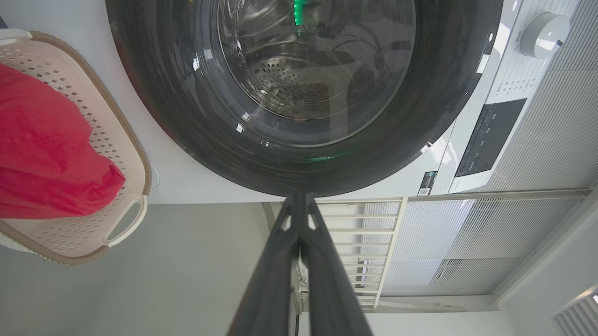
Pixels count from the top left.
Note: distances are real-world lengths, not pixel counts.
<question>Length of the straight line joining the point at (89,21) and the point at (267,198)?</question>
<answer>Roughly 394 mm in a straight line.</answer>
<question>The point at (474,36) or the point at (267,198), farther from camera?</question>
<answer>That would be the point at (267,198).</answer>
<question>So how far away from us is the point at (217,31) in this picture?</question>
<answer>Around 319 mm.</answer>
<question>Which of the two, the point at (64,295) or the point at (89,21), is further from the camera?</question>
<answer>Probably the point at (64,295).</answer>
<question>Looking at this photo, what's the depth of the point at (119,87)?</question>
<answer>Roughly 358 mm from the viewpoint.</answer>
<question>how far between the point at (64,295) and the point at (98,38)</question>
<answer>Close to 465 mm.</answer>
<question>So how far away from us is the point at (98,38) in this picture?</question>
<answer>Around 322 mm.</answer>
